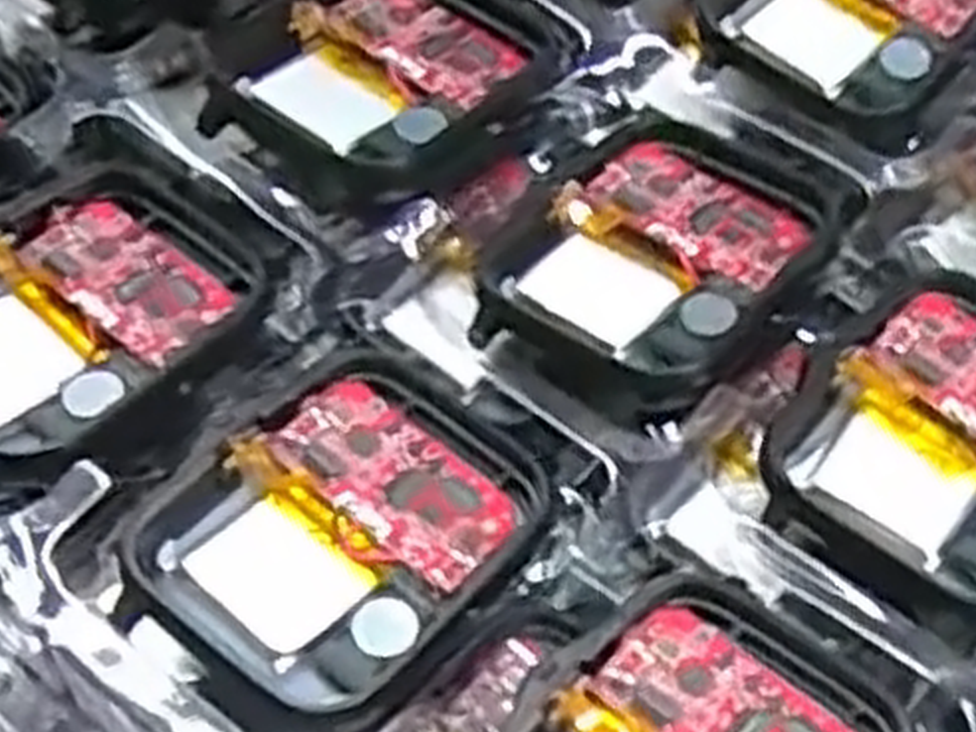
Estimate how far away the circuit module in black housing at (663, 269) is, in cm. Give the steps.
Edge pixels: (749, 144), (592, 408)
Real span ≈ 4.1 cm
Span in pixels = sqrt((749 - 592)^2 + (408 - 144)^2) = 307 px
Focal length ≈ 1400 px
Depth = focal length * real span / span in pixels = 1400 * 4.1 / 307 = 18.7 cm
